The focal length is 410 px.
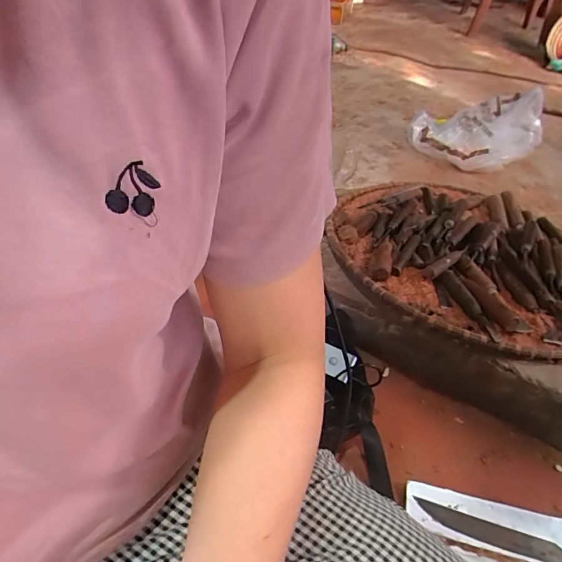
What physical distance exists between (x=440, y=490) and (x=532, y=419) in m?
0.184

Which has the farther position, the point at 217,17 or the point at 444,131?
the point at 444,131

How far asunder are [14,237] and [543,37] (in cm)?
196.4

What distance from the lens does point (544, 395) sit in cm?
56.2

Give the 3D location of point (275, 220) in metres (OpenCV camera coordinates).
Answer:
(-0.003, -0.033, 0.219)

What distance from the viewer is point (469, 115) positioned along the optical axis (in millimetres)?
1042

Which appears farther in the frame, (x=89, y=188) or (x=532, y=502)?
(x=532, y=502)

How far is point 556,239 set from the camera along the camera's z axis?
0.773 meters

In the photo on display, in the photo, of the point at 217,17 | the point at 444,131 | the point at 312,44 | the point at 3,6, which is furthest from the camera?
the point at 444,131

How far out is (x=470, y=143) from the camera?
1024mm

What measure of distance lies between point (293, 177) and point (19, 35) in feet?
0.407

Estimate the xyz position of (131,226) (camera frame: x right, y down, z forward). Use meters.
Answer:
(-0.058, -0.021, 0.158)

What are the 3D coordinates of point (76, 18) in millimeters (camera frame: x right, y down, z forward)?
(-69, -89, 139)

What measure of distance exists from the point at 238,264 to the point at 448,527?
481 millimetres

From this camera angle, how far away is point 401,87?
1309 millimetres

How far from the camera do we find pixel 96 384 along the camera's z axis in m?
0.184

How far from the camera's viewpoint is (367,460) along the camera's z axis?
0.547 meters

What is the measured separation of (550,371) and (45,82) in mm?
642

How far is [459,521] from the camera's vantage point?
514 mm

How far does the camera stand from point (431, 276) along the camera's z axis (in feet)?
2.117

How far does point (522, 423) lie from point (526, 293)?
0.654ft

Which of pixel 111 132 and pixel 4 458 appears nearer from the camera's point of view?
pixel 111 132

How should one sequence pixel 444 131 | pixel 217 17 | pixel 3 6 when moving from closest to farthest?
pixel 3 6, pixel 217 17, pixel 444 131
